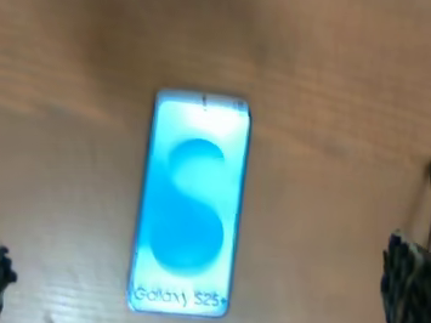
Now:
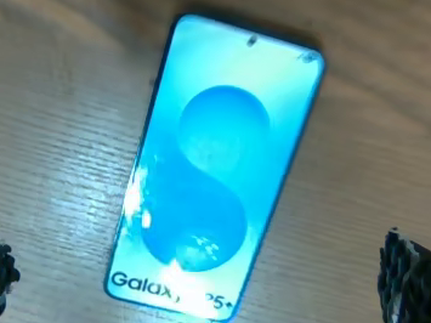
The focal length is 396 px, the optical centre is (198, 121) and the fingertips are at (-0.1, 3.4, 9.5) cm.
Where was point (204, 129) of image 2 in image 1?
[184, 168]
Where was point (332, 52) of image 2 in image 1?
[253, 110]
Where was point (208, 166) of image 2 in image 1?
[191, 193]
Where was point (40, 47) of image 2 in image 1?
[68, 131]
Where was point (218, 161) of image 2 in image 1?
[196, 189]
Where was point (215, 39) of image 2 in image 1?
[182, 108]
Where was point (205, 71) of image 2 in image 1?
[179, 130]
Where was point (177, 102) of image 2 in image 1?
[165, 154]
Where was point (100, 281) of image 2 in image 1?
[124, 301]
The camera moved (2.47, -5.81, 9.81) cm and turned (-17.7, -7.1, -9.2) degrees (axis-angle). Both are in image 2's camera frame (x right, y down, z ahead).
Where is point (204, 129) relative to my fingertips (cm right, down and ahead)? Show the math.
Same point in image 1: (184, 168)
Lens distortion: small
With the camera's turn undone = (184, 168) rotated by (17.7, 7.1, 9.2) degrees = (236, 46)
Shift in y = 46 - 129 = -83 px
Pixels from centre = 46 - 121 = -75 px
Depth = (focal length * move down - pixels from centre * move ahead) / shift = (396 * (-5.81) - (-75) * 9.81) / (-83) = (-2300.76 - (-735.75)) / (-83) = -1565.01 / (-83) = 18.9 cm
Right of the camera = (x - centre x) * depth / focal length = (204 - 198) * 18.9 / 396 = 0.3 cm
Down from the camera = (y - centre y) * depth / focal length = (129 - 121) * 18.9 / 396 = 0.4 cm
Offset = (right, down, depth) - fingertips = (0.3, 0.4, 18.9) - (-0.1, 3.4, 9.5) = (0.4, -3.0, 9.4) cm
Would closing now pinch that exact spot? no
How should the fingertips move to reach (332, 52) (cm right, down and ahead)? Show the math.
Same point in image 1: (253, 110)
Lens distortion: small
With the camera's turn undone = (253, 110) rotated by (17.7, 7.1, 9.2) degrees = (320, -5)
Shift in y = -5 - 52 = -57 px
Pixels from centre = -5 - 121 = -126 px
Depth = (focal length * move down - pixels from centre * move ahead) / shift = (396 * (-5.81) - (-126) * 9.81) / (-57) = (-2300.76 - (-1236.06)) / (-57) = -1064.7 / (-57) = 18.7 cm
Right of the camera = (x - centre x) * depth / focal length = (332 - 198) * 18.7 / 396 = 6.3 cm
Down from the camera = (y - centre y) * depth / focal length = (52 - 121) * 18.7 / 396 = -3.3 cm
Offset = (right, down, depth) - fingertips = (6.3, -3.3, 18.7) - (-0.1, 3.4, 9.5) = (6.4, -6.7, 9.2) cm
Would closing now pinch that exact spot? no
